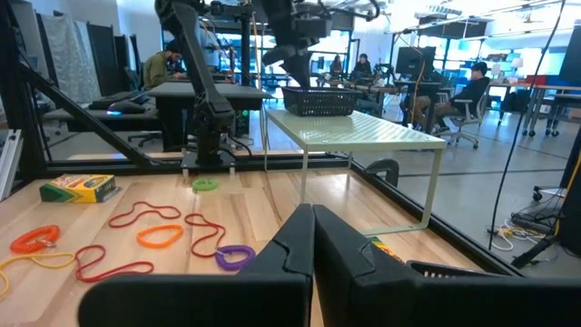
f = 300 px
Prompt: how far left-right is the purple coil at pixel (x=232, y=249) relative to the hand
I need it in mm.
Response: Just about 89 mm left.

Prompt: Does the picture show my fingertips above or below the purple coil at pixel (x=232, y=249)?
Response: The fingertips appear above the purple coil at pixel (x=232, y=249) in the picture.

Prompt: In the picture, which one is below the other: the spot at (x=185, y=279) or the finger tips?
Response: In the picture, the spot at (x=185, y=279) is below the finger tips.

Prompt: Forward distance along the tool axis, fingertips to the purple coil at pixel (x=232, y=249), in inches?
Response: The purple coil at pixel (x=232, y=249) is 9.9 in ahead.

